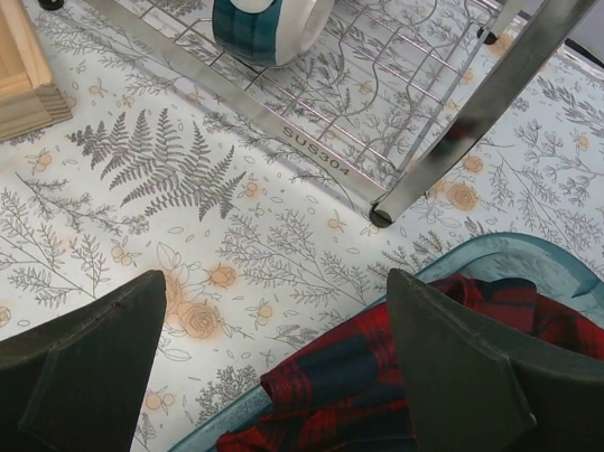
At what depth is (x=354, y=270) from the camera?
378 millimetres

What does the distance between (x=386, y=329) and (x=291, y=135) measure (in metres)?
0.18

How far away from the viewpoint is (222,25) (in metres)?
0.33

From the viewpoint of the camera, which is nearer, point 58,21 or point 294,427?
point 294,427

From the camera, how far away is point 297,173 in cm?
39.9

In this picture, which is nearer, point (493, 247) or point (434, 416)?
point (434, 416)

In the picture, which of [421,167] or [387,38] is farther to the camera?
[387,38]

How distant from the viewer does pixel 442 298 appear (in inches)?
4.58

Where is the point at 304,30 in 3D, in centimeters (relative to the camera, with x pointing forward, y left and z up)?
(34.0, -0.2, 15.2)

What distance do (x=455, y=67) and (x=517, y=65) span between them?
0.25m

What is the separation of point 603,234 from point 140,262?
430mm

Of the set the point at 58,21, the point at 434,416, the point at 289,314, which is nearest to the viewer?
the point at 434,416

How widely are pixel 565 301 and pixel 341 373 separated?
19.1cm

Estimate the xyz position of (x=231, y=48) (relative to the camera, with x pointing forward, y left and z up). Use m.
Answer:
(0.348, 0.057, 0.142)

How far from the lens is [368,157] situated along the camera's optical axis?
1.369 ft

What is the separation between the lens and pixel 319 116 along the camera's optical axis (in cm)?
42.4

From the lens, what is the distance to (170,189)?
37.3 cm

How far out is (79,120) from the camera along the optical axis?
0.38 meters

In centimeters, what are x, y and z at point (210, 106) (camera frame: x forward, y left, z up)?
(40.6, 8.6, 11.1)

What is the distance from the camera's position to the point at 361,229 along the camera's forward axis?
39.2 cm

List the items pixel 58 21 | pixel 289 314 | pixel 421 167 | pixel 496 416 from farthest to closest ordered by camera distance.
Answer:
pixel 58 21, pixel 289 314, pixel 421 167, pixel 496 416

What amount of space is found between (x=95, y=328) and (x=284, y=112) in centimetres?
35.0

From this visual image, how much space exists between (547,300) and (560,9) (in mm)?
190
